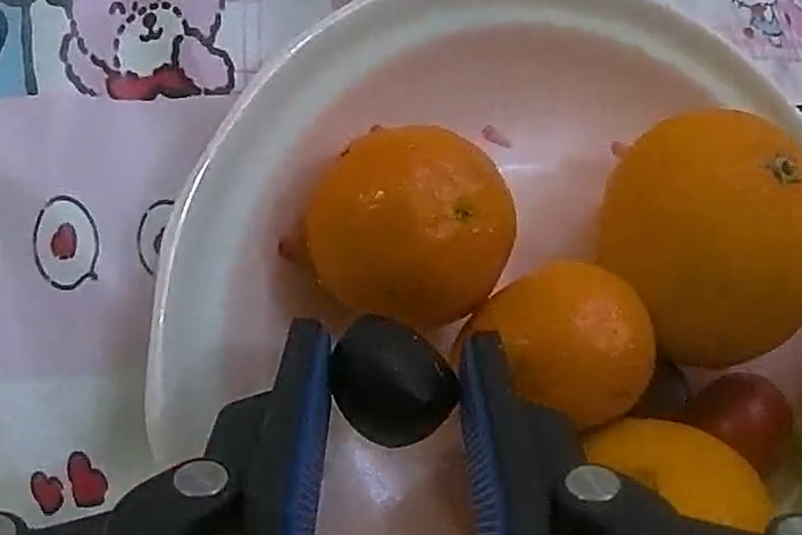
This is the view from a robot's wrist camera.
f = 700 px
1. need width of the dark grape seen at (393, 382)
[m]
Around 0.023 m.
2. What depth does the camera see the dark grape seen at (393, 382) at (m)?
Around 0.110 m.
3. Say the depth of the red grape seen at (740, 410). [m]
Around 0.150 m.
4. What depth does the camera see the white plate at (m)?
Around 0.137 m.
